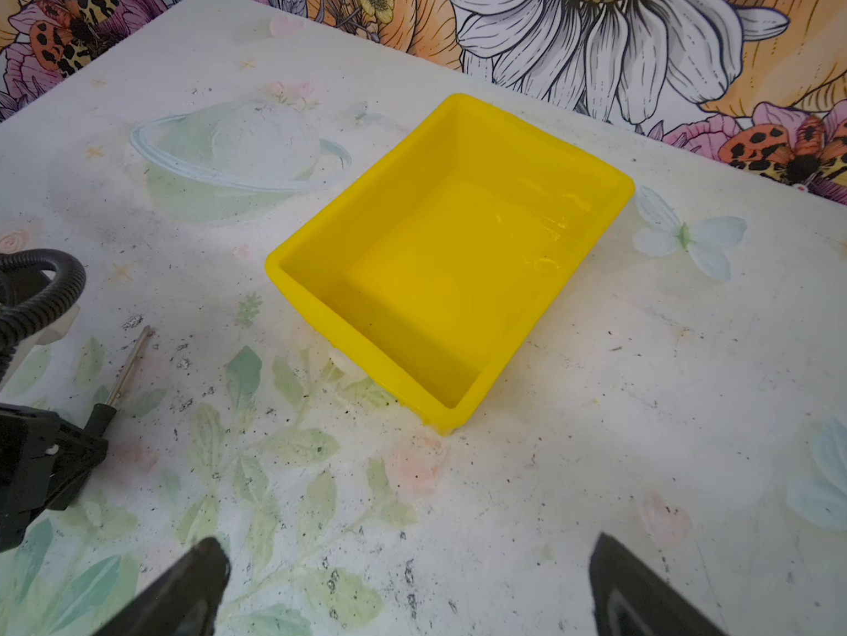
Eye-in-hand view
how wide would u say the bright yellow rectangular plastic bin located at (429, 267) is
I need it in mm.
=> Somewhere near 172 millimetres.
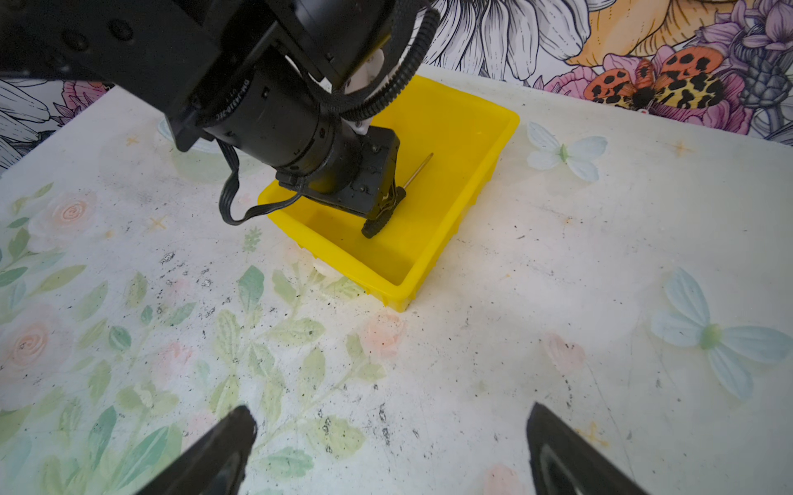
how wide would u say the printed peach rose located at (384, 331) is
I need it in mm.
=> Somewhere near 38 millimetres.
